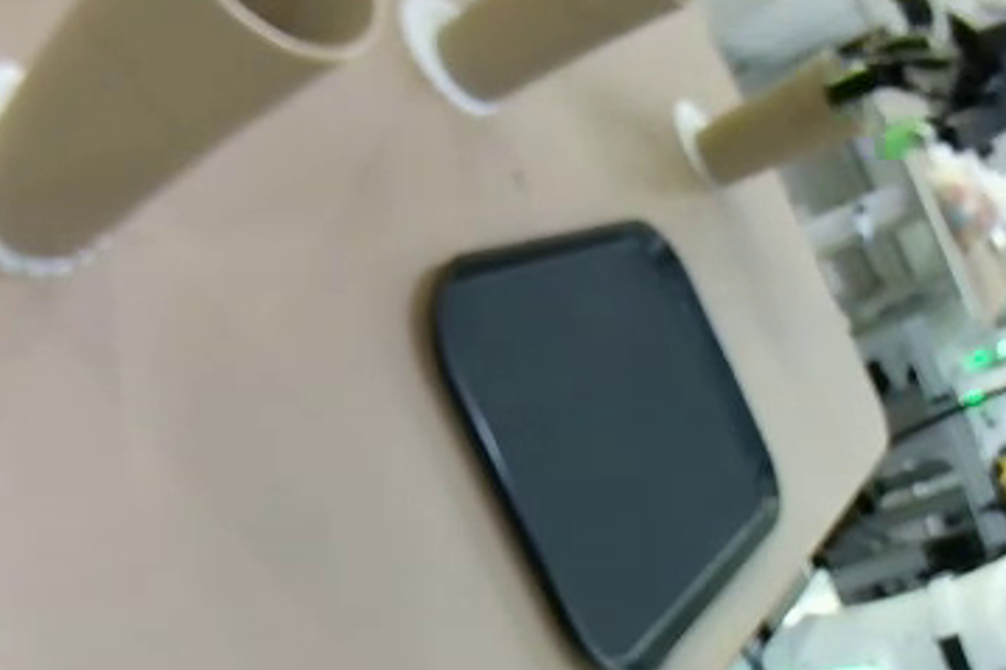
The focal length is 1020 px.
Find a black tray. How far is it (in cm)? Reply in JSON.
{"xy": [601, 405], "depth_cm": 65.3}
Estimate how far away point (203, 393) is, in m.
0.398
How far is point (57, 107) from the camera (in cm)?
28.1
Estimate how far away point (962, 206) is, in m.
2.132
